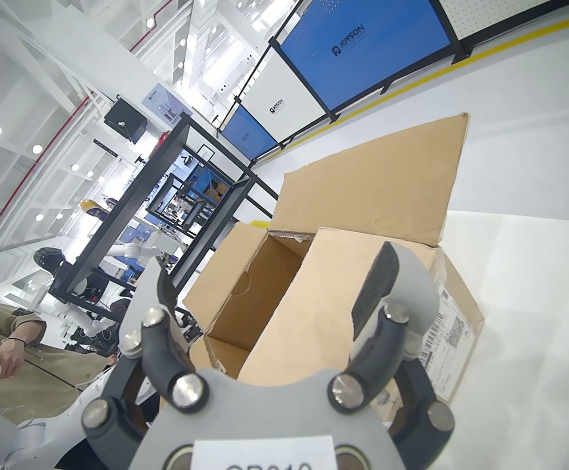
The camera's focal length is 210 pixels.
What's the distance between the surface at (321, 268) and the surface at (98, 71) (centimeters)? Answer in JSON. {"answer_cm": 488.6}
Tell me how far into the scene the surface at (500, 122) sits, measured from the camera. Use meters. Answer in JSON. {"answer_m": 0.979}
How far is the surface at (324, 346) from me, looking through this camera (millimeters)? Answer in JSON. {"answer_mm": 193}
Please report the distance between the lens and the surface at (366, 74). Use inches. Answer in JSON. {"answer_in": 80.6}
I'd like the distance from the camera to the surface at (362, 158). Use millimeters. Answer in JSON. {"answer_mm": 269}
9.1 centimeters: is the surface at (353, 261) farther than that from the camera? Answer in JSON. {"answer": true}
